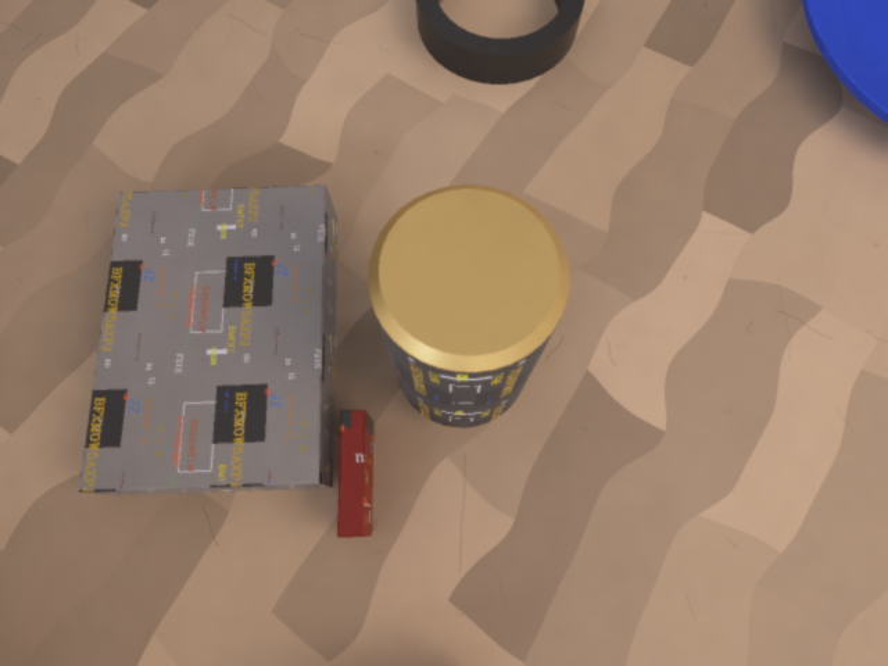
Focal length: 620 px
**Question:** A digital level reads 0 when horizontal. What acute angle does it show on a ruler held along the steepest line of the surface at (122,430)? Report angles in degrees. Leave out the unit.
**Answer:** 0

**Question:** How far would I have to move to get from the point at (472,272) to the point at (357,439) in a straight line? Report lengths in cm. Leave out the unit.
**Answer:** 11

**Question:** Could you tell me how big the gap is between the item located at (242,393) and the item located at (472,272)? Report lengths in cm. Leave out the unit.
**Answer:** 3

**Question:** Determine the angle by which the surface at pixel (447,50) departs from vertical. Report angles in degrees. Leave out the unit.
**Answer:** 0

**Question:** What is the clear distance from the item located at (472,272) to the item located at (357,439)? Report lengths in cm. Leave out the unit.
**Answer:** 2

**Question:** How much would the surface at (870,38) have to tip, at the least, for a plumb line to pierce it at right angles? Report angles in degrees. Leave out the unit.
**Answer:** 0

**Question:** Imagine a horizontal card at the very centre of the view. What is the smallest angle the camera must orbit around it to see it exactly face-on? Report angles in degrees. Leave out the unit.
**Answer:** 17

